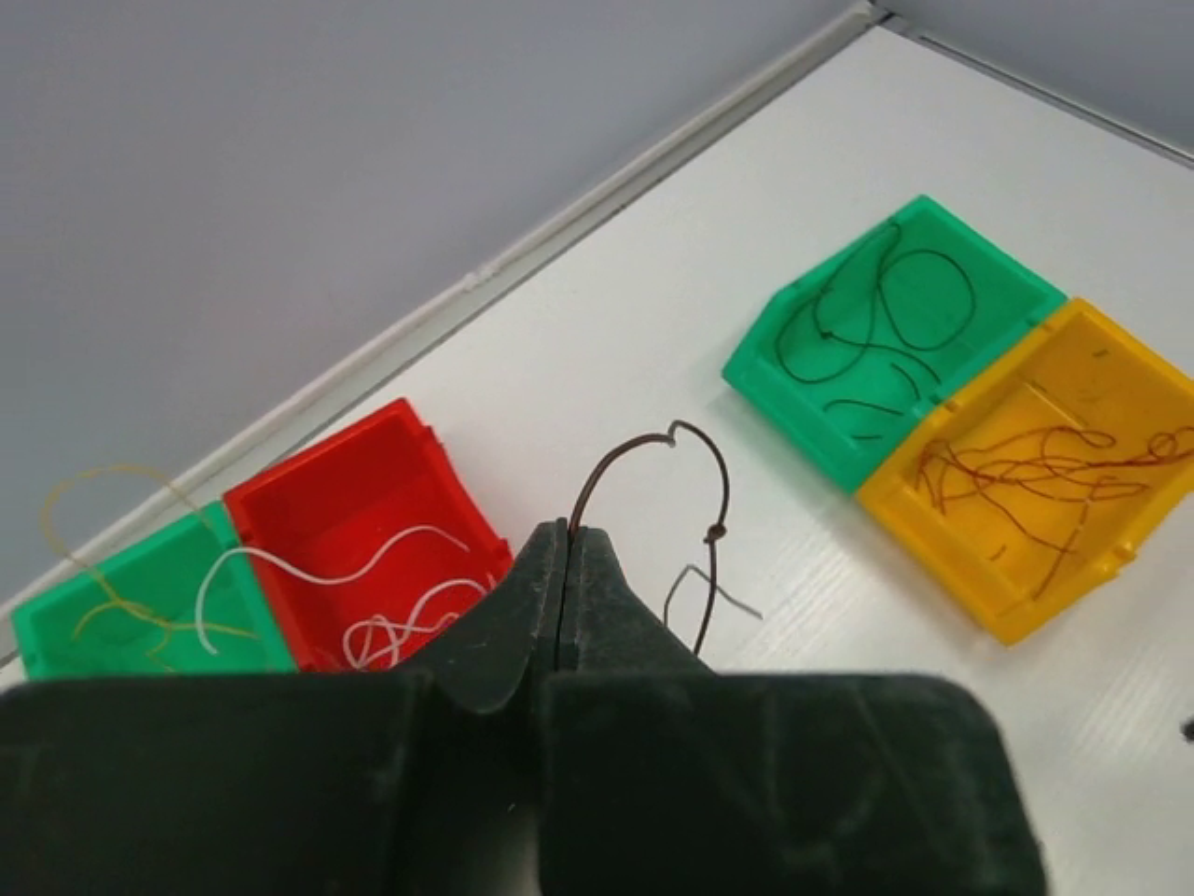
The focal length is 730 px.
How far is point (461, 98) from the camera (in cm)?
49.0
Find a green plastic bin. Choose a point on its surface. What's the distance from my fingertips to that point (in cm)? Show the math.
Where the fingertips would meet: pixel (573, 538), depth ≈ 14.9 cm
Green plastic bin: pixel (860, 346), depth ≈ 53.3 cm
Ahead = object depth − fingertip depth = 53.3 − 14.9 = 38.4 cm
Right of the fingertips ≈ 19.5 cm
Down from the fingertips ≈ -9.8 cm
Distance = √(ahead² + right² + down²) = √(38.4² + 19.5² + (-9.8)²) = 44.2 cm
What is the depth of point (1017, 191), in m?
0.606
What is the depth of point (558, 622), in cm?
9.3
